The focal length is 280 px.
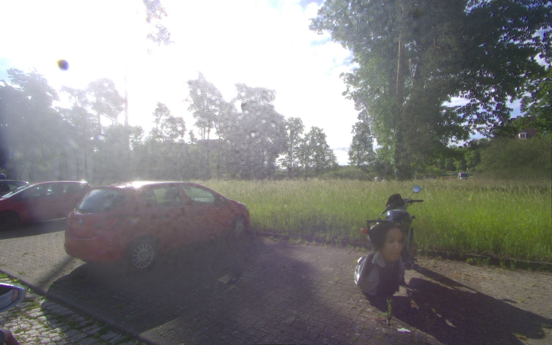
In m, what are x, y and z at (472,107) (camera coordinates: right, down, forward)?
(15.64, -5.38, 22.47)

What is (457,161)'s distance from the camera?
890 inches

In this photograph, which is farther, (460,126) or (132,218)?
(460,126)

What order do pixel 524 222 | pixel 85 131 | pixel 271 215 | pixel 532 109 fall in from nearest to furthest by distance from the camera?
pixel 524 222 < pixel 271 215 < pixel 532 109 < pixel 85 131

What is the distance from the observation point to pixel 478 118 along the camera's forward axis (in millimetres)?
23237

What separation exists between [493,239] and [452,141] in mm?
20414

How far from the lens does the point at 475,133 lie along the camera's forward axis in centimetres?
2453

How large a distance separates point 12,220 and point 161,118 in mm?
73685

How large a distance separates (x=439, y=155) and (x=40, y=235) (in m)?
30.1

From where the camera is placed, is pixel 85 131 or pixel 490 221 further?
pixel 85 131

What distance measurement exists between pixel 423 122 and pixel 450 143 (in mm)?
6538

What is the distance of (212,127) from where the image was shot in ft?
169

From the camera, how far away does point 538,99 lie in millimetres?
38848

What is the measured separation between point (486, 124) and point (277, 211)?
2402 centimetres

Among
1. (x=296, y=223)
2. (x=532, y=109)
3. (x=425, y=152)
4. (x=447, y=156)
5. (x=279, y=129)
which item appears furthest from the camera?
(x=279, y=129)

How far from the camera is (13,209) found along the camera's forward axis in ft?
30.3

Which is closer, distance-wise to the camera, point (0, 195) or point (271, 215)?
point (271, 215)

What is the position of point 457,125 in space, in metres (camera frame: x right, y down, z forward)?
(17.08, -4.71, 26.54)

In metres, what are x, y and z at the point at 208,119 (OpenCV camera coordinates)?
(-11.77, -9.79, 49.09)

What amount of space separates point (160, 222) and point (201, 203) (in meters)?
1.40

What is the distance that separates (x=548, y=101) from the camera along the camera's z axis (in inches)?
1543

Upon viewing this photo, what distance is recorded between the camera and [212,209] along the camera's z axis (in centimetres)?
601

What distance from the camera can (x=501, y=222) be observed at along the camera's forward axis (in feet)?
17.2
